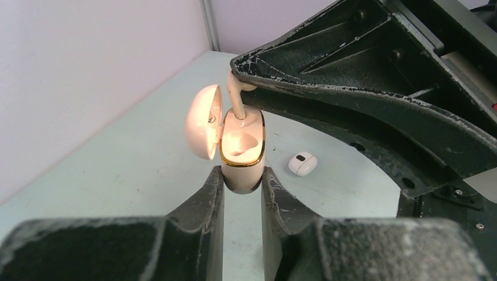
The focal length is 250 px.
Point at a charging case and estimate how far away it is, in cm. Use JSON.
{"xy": [238, 134], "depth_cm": 12.7}
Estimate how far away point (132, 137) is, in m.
0.636
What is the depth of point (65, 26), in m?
0.540
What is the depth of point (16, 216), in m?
0.501
